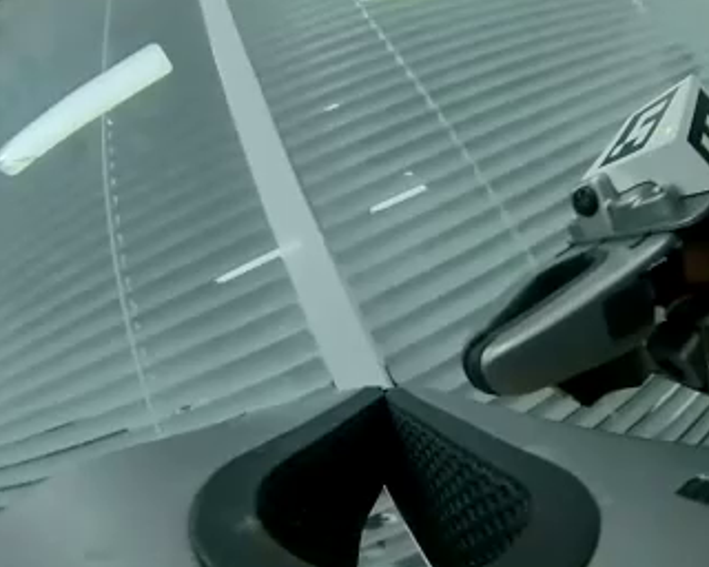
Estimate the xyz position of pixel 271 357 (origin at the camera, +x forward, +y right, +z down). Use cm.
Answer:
(23.6, -5.9, 5.3)

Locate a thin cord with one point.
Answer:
(111, 215)

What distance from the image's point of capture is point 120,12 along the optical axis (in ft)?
1.085

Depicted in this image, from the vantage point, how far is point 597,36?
0.268 metres

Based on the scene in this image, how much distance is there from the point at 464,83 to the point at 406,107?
65mm

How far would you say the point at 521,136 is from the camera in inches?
9.95

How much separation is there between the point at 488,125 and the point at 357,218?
145 mm

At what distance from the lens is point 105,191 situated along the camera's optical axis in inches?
11.04

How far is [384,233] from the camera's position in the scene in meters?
0.247

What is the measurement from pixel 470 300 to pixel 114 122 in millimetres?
396

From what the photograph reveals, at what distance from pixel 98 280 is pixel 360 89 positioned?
0.297m

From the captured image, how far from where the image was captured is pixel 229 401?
23.6 centimetres

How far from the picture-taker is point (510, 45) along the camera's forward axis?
0.271m

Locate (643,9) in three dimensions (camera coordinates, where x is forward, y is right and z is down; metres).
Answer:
(0.275, 0.411, -0.368)

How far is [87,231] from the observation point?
0.908ft

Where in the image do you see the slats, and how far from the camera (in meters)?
(546, 83), 0.260 meters
